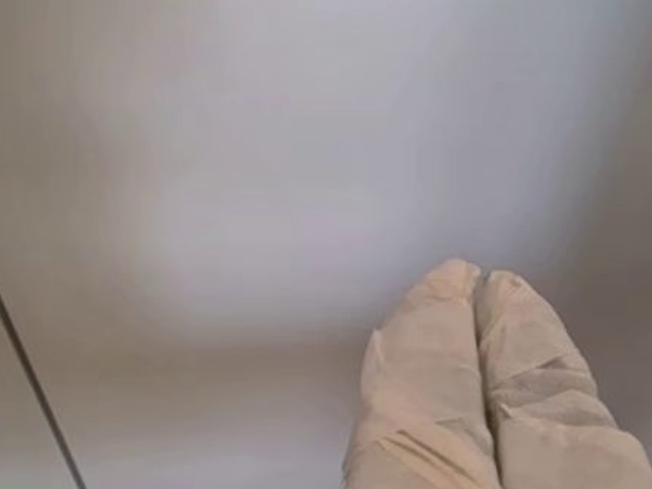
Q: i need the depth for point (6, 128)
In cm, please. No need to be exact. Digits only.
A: 42
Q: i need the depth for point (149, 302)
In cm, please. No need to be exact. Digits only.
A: 50
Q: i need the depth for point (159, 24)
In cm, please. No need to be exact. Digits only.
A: 40
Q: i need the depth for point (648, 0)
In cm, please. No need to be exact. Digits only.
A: 42
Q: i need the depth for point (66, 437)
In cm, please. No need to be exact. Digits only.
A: 57
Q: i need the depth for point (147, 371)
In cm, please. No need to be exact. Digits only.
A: 54
